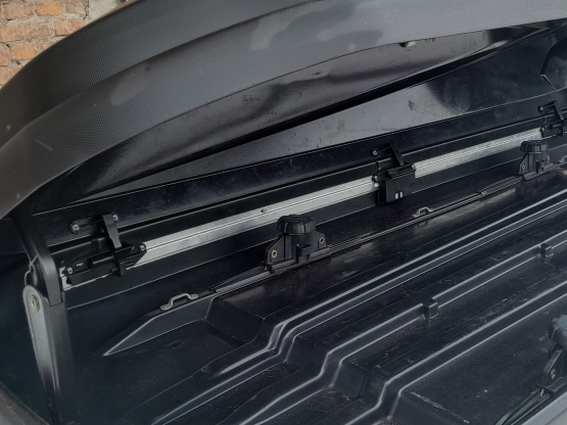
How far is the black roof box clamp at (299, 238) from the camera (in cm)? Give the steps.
Edge pixels: (267, 247), (325, 247)
Real span ~ 10.6 cm
Span in pixels = 325 - 267 = 58 px
Focal length ~ 810 px
Distance = focal length * real span / span in pixels = 810 * 10.6 / 58 = 148.0 cm
